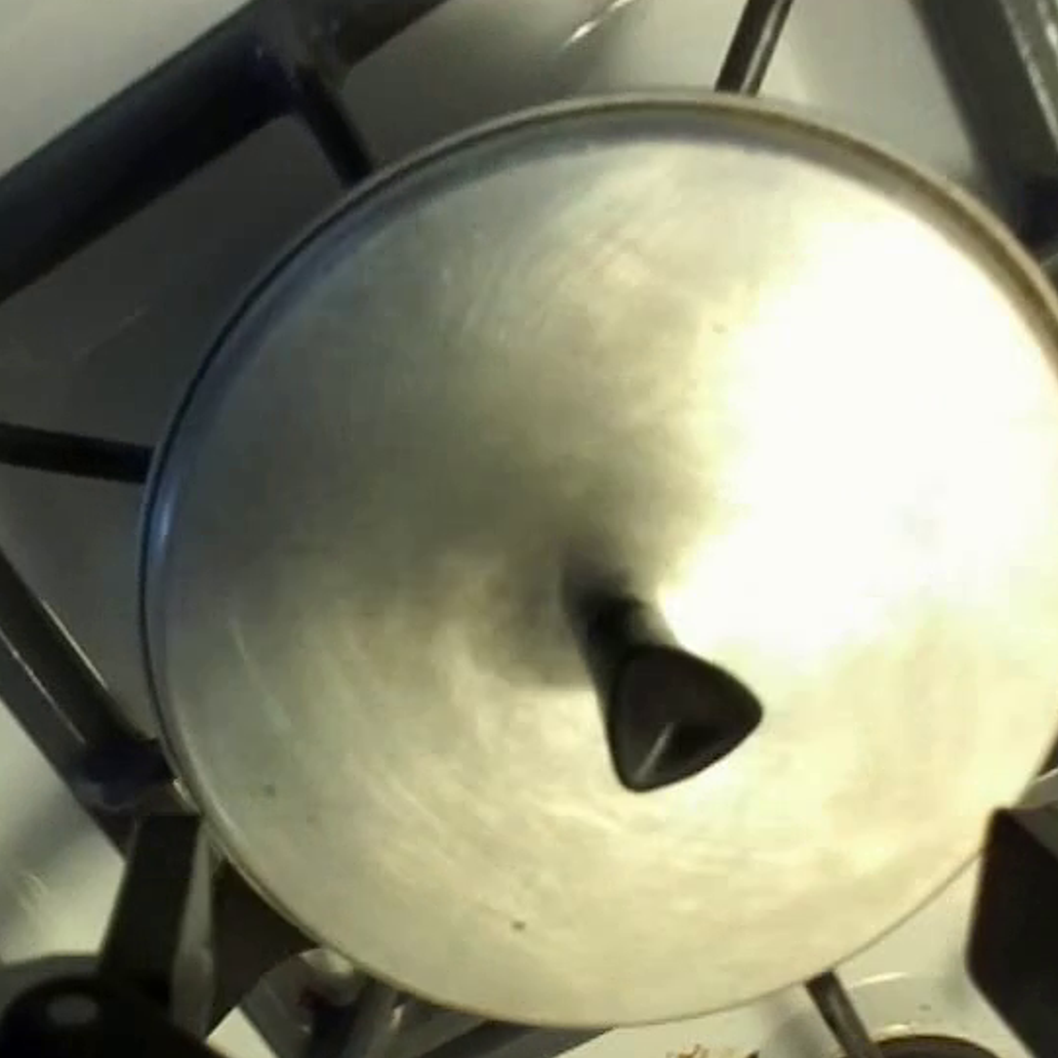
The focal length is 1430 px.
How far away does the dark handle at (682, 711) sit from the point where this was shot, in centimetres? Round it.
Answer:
Around 20 centimetres.
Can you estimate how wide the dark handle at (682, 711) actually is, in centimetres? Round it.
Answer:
Around 2 centimetres.
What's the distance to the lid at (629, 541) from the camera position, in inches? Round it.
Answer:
Around 9 inches.
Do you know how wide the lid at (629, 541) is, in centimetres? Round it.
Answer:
Around 15 centimetres.
